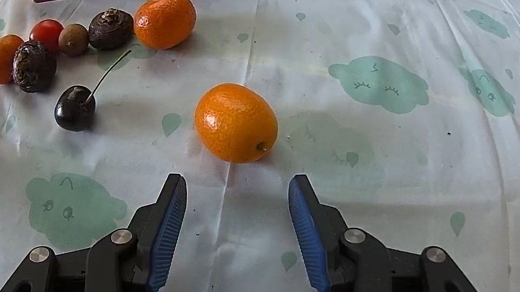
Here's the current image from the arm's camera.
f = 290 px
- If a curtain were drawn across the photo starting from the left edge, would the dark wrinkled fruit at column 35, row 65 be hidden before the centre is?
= yes
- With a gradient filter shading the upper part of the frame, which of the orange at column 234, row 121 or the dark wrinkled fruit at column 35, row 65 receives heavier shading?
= the dark wrinkled fruit
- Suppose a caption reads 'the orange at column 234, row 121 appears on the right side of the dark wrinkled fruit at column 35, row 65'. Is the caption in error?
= no
